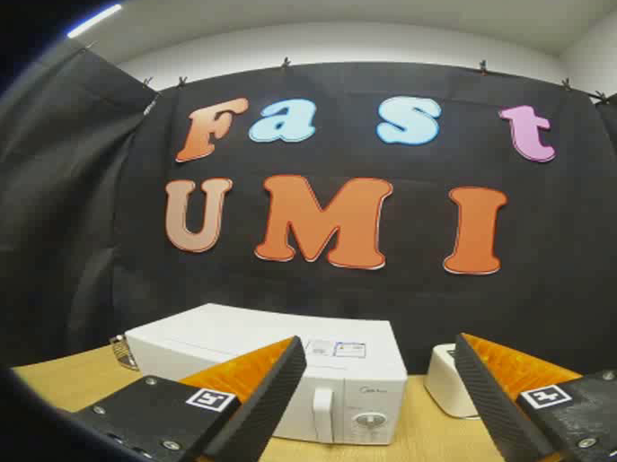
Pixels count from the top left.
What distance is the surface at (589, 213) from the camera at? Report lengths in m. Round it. ~0.59 metres
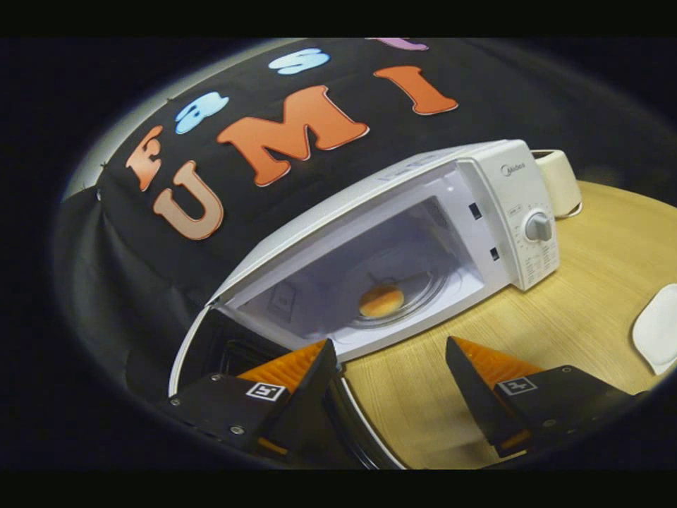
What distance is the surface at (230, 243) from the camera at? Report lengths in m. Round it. ~0.70 metres
